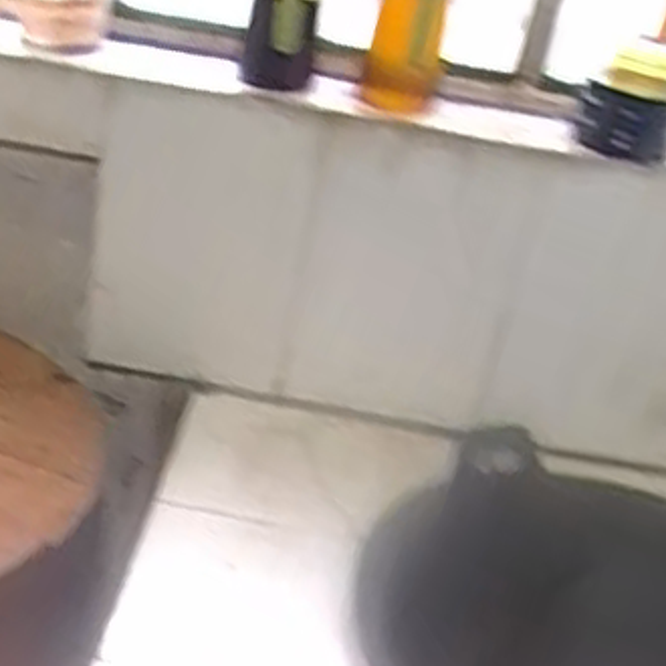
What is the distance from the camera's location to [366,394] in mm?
1165

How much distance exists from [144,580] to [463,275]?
1.421 ft

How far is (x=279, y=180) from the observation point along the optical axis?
1052 millimetres

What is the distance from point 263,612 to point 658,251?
51.0 cm

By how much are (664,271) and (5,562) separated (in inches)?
26.00

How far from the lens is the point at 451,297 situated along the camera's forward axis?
1126mm

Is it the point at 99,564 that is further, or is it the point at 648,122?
the point at 99,564

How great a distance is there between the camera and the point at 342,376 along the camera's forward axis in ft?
3.804

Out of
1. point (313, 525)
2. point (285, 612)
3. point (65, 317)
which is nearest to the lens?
point (285, 612)

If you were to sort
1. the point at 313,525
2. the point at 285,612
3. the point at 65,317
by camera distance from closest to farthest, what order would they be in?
the point at 285,612
the point at 313,525
the point at 65,317

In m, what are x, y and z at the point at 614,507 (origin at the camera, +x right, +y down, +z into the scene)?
(0.255, 0.159, 1.055)

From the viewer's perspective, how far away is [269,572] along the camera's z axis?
3.013 ft

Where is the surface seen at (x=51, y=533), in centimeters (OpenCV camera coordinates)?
(-22.5, 16.1, 89.5)

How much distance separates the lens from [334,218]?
42.53 inches

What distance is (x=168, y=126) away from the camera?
39.90 inches

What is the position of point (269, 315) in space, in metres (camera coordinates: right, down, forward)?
(-0.063, -0.017, 1.122)

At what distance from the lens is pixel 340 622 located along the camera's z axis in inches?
34.57

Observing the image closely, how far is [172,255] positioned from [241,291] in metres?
0.077

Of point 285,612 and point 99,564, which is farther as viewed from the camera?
point 99,564

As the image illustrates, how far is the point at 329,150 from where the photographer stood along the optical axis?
1040mm

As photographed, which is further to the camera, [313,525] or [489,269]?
[489,269]

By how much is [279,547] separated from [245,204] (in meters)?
0.325

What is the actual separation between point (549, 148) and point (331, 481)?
14.17 inches
